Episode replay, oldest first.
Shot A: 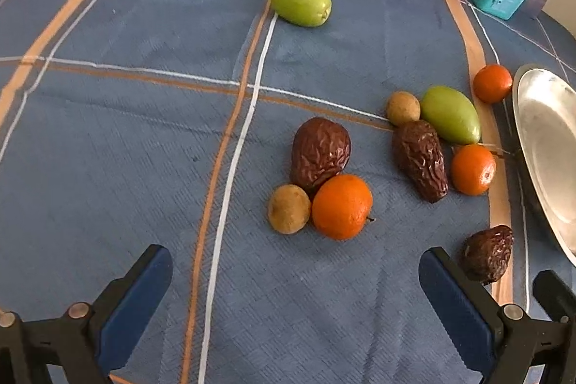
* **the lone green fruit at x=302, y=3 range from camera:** 8.3 inches
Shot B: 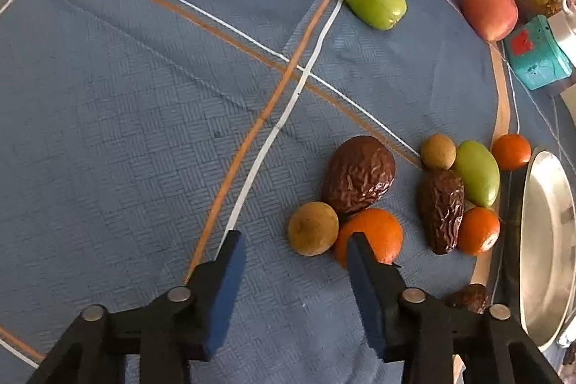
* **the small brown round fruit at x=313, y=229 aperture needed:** 1.0 inches
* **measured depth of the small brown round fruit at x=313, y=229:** 5.1 inches
